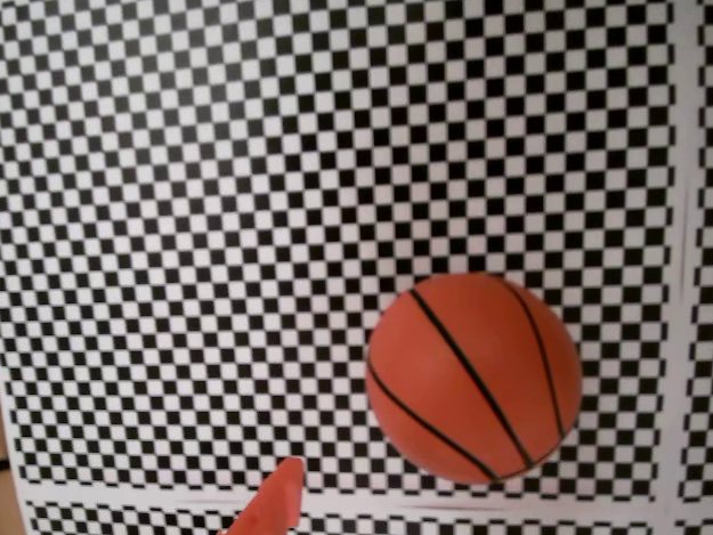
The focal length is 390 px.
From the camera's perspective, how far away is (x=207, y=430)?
0.517ft

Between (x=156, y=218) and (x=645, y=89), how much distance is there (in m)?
0.17

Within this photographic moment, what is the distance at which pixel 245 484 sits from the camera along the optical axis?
160mm

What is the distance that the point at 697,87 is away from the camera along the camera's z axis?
13.0 cm

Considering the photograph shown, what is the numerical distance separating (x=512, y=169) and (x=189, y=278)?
122 millimetres

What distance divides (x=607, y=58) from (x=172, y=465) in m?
0.22

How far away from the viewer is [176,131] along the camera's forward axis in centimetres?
14.1

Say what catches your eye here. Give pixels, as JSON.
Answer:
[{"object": "basketball", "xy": [475, 377]}]

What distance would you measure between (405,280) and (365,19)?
8.7 centimetres

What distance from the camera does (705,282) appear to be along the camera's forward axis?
0.14m

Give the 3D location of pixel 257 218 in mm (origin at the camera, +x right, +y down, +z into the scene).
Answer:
(-36, -18, 143)

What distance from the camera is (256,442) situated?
0.16 metres

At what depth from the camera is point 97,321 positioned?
6.01 inches

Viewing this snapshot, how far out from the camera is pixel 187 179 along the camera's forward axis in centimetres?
14.3

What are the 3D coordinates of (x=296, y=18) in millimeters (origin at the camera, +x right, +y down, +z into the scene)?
(-20, -82, 132)
